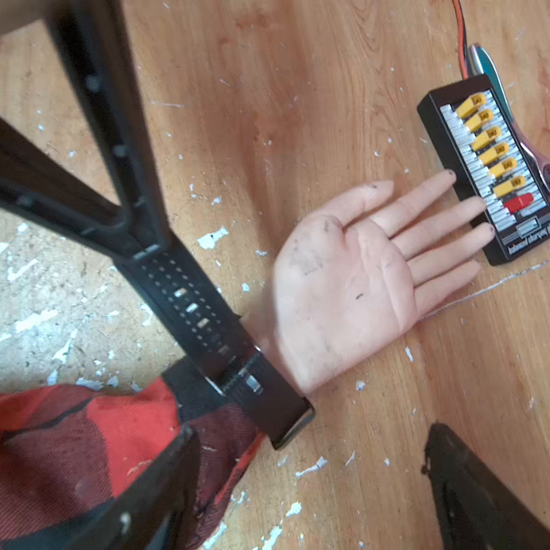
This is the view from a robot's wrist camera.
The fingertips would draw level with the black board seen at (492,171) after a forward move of 20 cm.
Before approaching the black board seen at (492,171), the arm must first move 14 cm right and 4 cm up.
